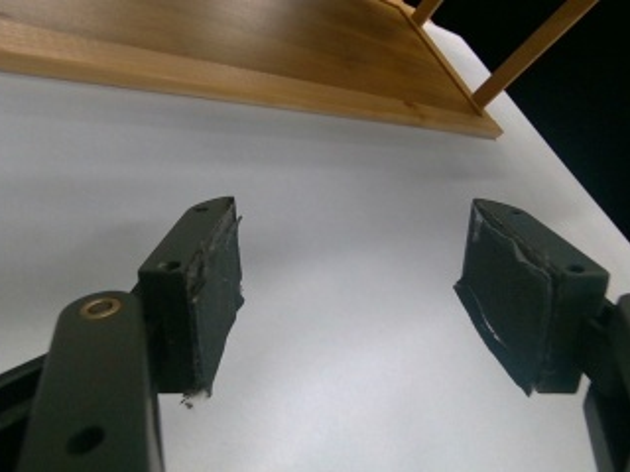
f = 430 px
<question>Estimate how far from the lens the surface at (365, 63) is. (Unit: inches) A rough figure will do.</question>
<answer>15 inches from the camera.</answer>
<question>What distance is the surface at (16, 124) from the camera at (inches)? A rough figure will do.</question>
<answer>7 inches or so.</answer>
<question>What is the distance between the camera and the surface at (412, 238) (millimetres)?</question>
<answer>It's about 267 millimetres away.</answer>
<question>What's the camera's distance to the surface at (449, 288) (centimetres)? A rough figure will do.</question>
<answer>That's 26 centimetres.</answer>
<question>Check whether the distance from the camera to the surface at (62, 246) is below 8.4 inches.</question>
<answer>yes</answer>
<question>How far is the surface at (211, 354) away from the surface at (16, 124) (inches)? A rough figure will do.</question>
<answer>5 inches</answer>
